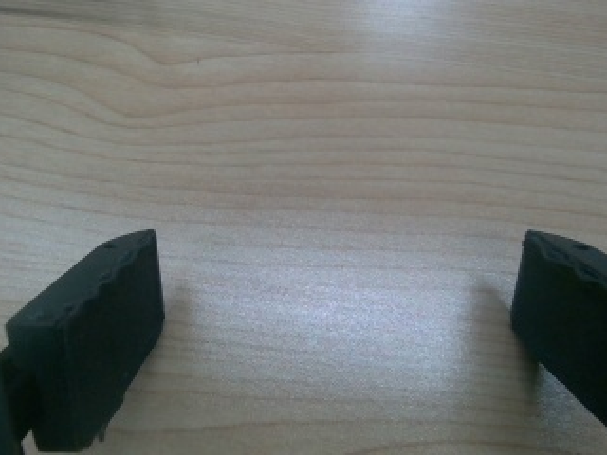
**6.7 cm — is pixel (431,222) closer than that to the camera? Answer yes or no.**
No.

